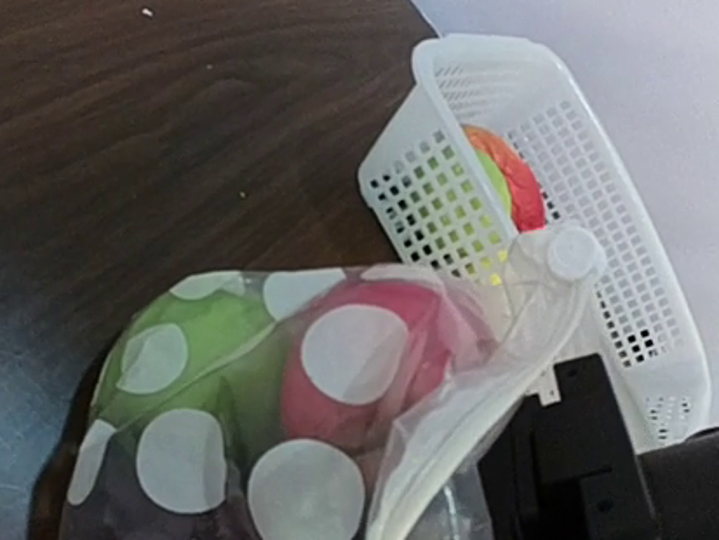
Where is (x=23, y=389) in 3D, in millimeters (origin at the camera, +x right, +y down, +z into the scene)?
(-137, 45, 208)

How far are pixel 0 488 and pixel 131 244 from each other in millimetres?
128

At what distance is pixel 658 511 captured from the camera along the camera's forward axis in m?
0.116

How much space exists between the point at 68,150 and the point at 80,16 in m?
0.096

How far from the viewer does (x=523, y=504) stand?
0.385 feet

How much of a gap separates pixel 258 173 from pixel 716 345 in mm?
558

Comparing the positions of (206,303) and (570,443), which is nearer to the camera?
(570,443)

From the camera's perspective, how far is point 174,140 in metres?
0.307

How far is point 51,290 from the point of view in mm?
232

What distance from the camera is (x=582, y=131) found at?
19.16 inches

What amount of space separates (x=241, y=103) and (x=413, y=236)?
136 mm

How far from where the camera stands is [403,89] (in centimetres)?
48.5

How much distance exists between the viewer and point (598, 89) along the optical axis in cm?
55.4

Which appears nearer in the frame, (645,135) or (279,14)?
(279,14)

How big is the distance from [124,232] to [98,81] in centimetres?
9.2

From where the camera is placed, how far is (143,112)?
300 millimetres

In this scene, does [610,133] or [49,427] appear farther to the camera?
[610,133]

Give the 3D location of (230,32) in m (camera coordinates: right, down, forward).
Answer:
(-0.086, -0.163, 0.371)

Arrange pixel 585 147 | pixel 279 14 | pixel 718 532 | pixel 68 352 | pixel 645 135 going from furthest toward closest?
1. pixel 645 135
2. pixel 585 147
3. pixel 279 14
4. pixel 68 352
5. pixel 718 532

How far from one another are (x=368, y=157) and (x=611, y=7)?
0.339 meters

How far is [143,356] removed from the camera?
19.5cm

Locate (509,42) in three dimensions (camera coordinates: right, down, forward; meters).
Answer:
(0.109, -0.169, 0.404)

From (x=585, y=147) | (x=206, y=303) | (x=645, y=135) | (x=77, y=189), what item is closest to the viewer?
(x=206, y=303)
